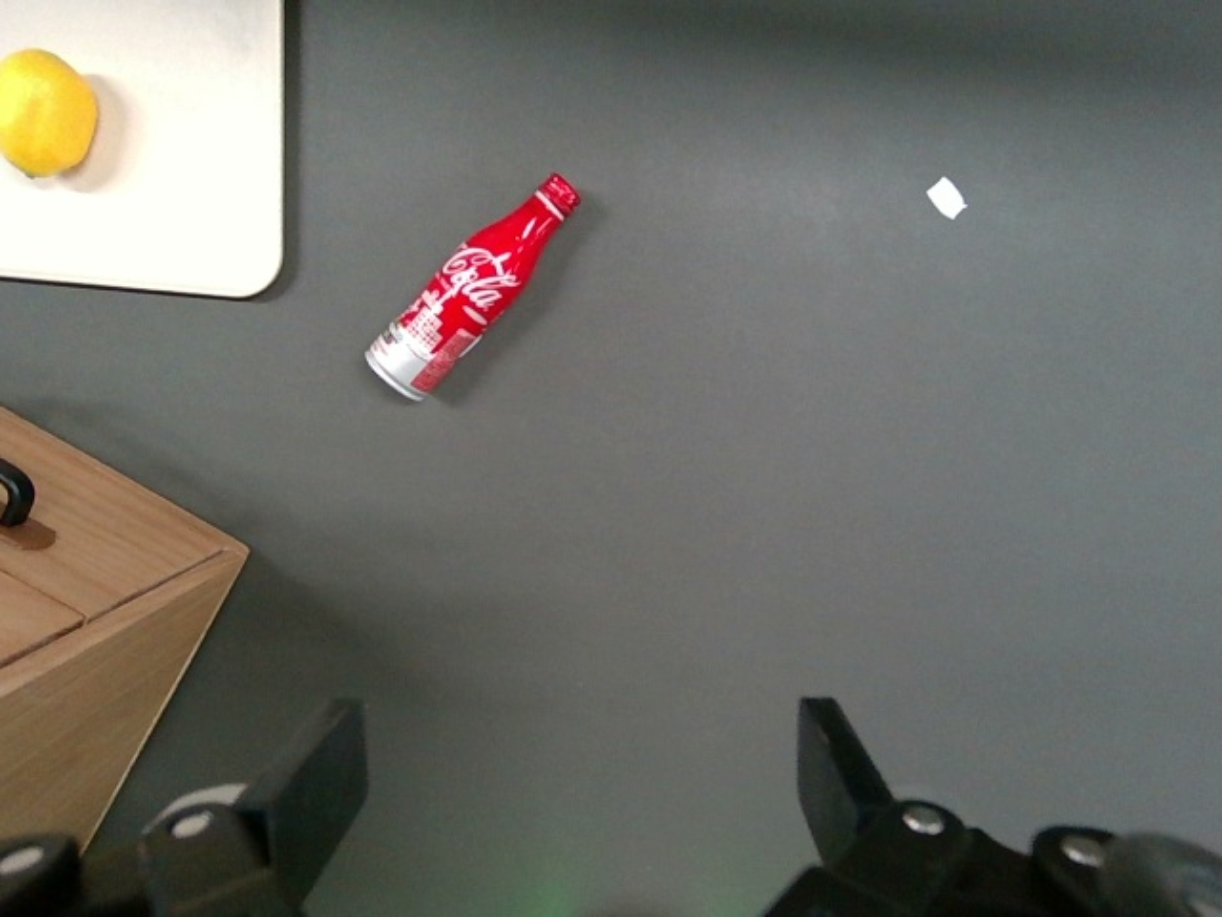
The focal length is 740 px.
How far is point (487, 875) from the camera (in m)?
0.63
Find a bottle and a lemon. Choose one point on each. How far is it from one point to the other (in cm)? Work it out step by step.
Bottle: pixel (478, 285), depth ≈ 49.9 cm
Lemon: pixel (48, 104), depth ≈ 48.9 cm
Gap across the image ≈ 31.0 cm
Depth gap = 49.9 − 48.9 = 1.0 cm
Distance = √(gap across the image² + depth gap²) = √(31.0² + 1.0²) = 31.0 cm
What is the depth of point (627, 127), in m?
0.53
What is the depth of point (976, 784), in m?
0.62
